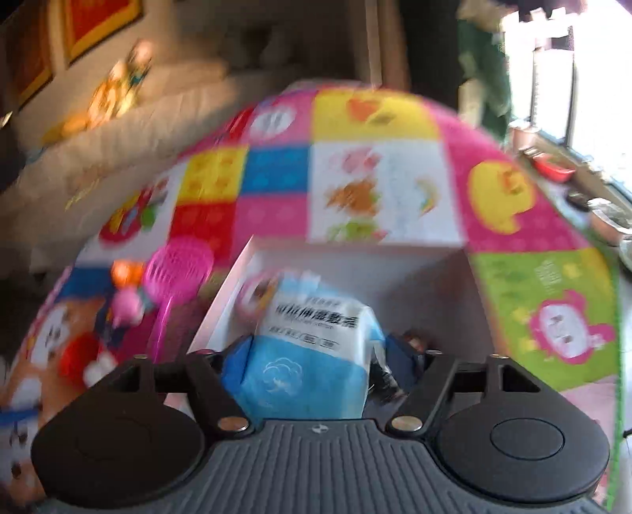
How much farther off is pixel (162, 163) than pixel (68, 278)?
67.0 centimeters.
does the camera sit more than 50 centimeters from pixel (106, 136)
Yep.
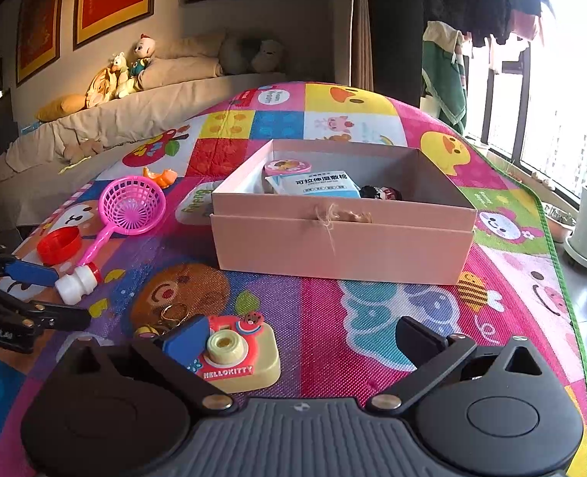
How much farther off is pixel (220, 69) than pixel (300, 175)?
89.1 centimeters.
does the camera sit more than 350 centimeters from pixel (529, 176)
Nope.
